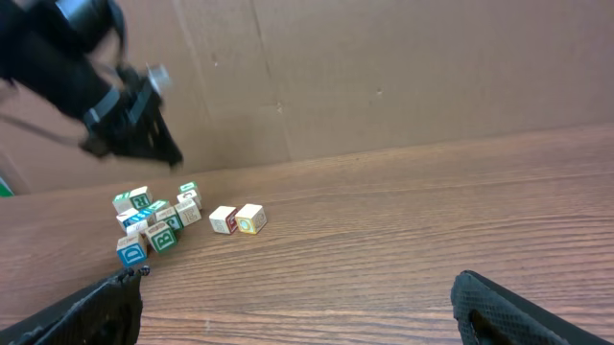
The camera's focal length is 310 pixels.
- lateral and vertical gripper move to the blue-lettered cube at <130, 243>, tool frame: left: 24.4 centimetres; down: 20.0 centimetres
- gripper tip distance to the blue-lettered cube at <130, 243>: 42.0 centimetres
